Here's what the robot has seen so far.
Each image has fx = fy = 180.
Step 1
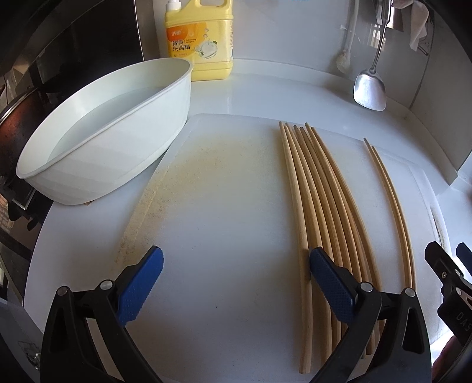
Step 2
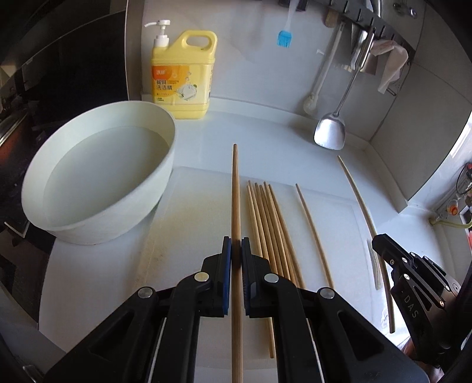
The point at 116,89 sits 313 millimetres from the camera.
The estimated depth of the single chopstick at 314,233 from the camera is 252 millimetres.
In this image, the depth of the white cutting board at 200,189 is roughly 267 millimetres.
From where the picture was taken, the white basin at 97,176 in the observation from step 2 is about 229 millimetres away.
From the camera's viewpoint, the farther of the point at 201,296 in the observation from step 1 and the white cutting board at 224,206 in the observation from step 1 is the white cutting board at 224,206 in the observation from step 1.
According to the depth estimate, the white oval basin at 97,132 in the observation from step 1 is 97 millimetres from the camera.
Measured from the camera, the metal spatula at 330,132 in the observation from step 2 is 401 millimetres away.
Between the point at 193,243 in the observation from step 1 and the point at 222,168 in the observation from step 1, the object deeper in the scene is the point at 222,168 in the observation from step 1.
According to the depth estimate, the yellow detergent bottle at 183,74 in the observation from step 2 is 302 millimetres from the camera.
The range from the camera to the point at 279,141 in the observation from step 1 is 190 millimetres.
